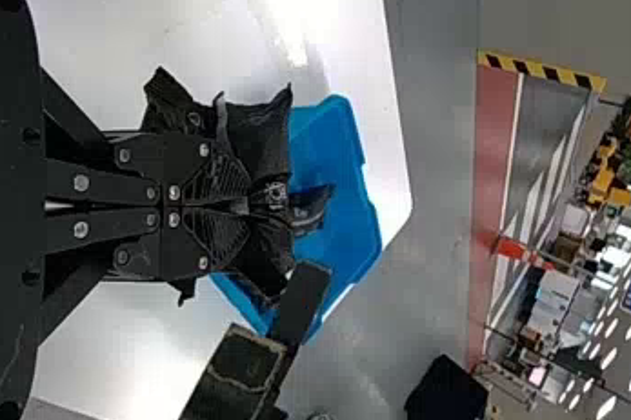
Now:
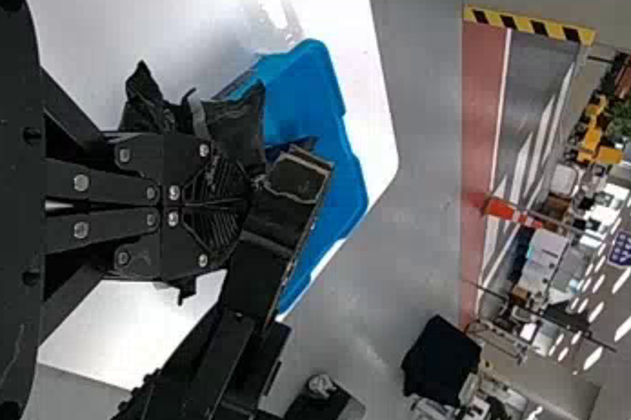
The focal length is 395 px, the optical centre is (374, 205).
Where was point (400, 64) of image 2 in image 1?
[415, 105]
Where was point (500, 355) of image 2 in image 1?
[508, 400]
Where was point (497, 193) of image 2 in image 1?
[507, 232]
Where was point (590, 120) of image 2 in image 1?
[601, 162]
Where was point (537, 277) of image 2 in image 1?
[547, 318]
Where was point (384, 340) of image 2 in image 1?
[388, 379]
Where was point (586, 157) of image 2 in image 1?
[597, 198]
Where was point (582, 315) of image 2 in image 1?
[594, 361]
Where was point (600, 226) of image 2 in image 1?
[612, 268]
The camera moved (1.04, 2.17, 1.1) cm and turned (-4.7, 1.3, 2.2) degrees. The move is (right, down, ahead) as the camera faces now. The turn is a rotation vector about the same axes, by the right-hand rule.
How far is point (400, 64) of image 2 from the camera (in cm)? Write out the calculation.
Match in image 1: (415, 105)
Lens distortion: small
With the camera's turn undone = (415, 105) rotated by (4.7, -1.3, -2.2) degrees = (402, 69)
Parallax in y = 69 − 64 = 5 px, too small to triangulate
Depth ≈ 220.8 cm
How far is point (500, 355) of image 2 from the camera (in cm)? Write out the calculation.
Match in image 1: (508, 400)
Lens distortion: small
With the camera's turn undone = (508, 400) rotated by (4.7, -1.3, -2.2) degrees = (500, 355)
Parallax in x = 500 − 500 = 0 px, too small to triangulate
Depth ≈ 671.7 cm
